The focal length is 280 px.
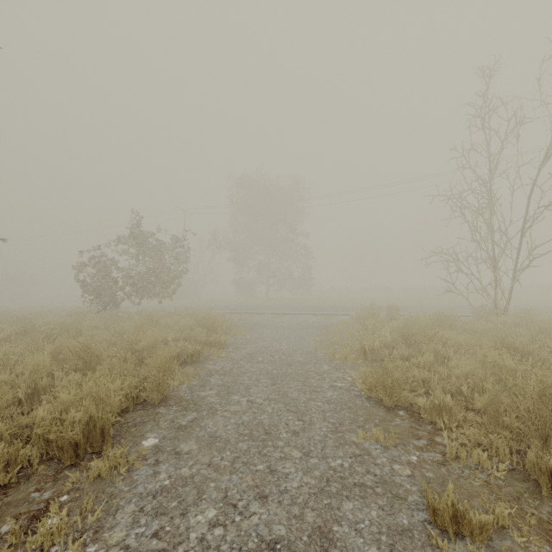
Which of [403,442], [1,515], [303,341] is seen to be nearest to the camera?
[1,515]

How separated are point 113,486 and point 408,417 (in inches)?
124

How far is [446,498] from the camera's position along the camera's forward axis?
1.83 m

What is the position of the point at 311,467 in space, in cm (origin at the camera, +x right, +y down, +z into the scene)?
(32, 171, 247)

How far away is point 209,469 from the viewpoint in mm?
2471

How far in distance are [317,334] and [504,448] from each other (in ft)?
24.0

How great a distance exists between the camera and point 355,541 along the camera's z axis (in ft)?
5.71

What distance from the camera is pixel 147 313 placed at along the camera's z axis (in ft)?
45.0

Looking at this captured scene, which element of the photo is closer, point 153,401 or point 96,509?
point 96,509

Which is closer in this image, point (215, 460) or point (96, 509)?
point (96, 509)

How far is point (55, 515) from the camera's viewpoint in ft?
5.94

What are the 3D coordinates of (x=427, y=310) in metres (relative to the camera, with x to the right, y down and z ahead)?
(7.61, 1.71, 13.87)

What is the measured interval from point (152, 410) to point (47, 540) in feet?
6.40

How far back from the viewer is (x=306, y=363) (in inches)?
234

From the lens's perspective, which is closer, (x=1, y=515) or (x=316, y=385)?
(x=1, y=515)

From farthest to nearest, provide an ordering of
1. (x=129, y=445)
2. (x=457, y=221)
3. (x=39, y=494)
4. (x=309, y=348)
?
(x=457, y=221)
(x=309, y=348)
(x=129, y=445)
(x=39, y=494)

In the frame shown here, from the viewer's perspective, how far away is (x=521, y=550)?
1.65 metres

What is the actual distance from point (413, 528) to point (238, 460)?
1.48 meters

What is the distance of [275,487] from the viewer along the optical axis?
2225 mm

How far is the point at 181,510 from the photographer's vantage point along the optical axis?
2.02 meters

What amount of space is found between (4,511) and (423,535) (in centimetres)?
297

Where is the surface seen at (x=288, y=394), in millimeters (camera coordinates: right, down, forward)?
(190, 1806, 4203)
